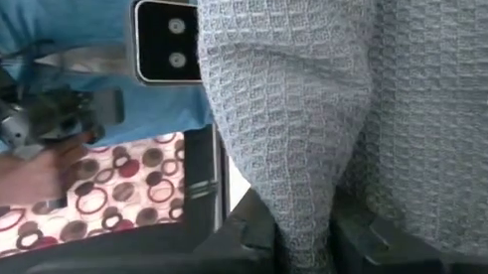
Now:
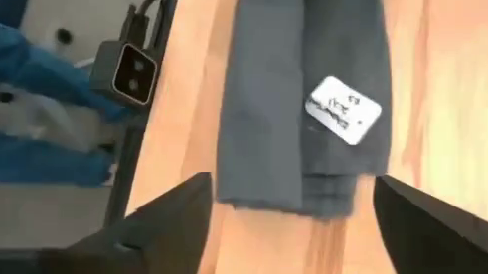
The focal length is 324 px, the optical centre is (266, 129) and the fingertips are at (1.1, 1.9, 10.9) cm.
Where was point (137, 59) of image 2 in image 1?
[174, 15]
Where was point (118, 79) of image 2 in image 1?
[147, 61]
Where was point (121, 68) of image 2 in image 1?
[146, 41]
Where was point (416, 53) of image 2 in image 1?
out of view
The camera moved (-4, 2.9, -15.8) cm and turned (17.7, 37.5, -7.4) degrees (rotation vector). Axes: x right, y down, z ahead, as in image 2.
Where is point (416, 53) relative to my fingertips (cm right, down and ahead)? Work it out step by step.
Same point in image 1: out of view, so can't triangulate
Estimated depth ≈ 24.7 cm
Right of the camera ≈ 11.6 cm
Down from the camera ≈ -5.9 cm
Offset = (right, down, depth) - fingertips = (11.6, -5.9, 24.7) - (1.1, 1.9, 10.9) = (10.5, -7.8, 13.8) cm
Between the fingers? no
